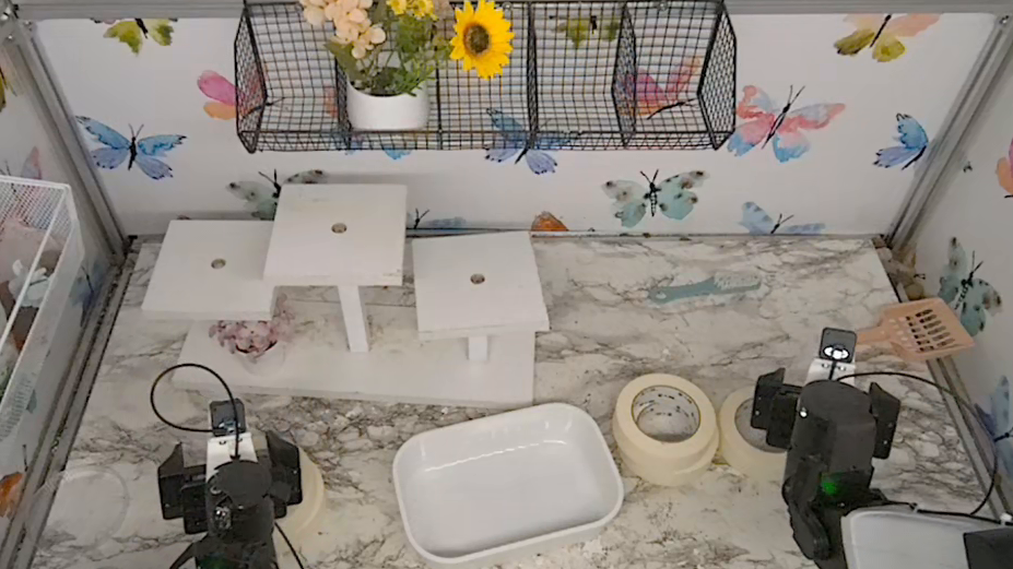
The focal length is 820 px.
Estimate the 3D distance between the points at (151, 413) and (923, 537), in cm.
62.8
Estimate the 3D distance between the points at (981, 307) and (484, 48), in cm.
75.0
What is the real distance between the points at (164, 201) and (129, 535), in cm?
50.0
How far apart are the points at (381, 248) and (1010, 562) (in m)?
0.633
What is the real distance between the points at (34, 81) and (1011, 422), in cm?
128.8
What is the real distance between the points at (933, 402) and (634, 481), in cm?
40.5
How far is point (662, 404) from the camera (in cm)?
100.7
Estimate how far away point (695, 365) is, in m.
1.087
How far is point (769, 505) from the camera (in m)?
0.968
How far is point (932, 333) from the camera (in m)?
1.122
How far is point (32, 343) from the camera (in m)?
0.705
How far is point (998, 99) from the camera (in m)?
1.042
